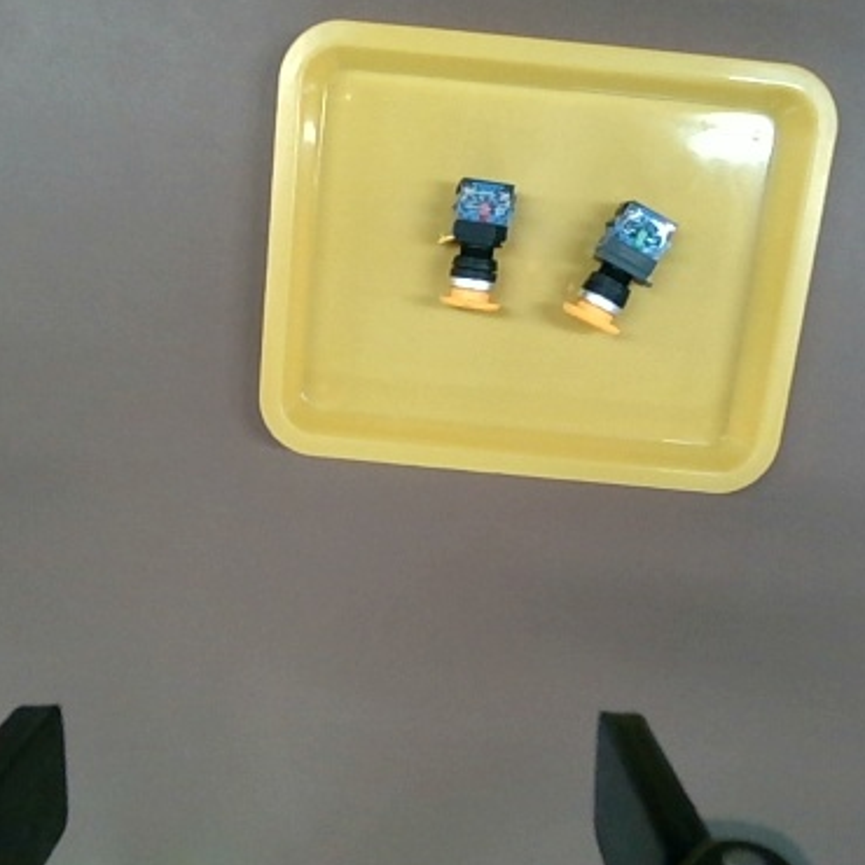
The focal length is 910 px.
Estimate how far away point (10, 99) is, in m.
0.567
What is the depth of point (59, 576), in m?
0.633
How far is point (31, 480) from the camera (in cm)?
61.9
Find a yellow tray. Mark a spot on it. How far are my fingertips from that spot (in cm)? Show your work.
Where the fingertips would meet: pixel (339, 732), depth: about 16.4 cm
Yellow tray: pixel (379, 375), depth: about 60.3 cm
Forward = object depth - fingertip depth = 60.3 - 16.4 = 43.9 cm
Right of the fingertips: about -0.2 cm
Down from the fingertips: about -7.8 cm
Straight-line distance = sqrt(forward^2 + right^2 + down^2) = sqrt(43.9^2 + (-0.2)^2 + (-7.8)^2) = 44.6 cm
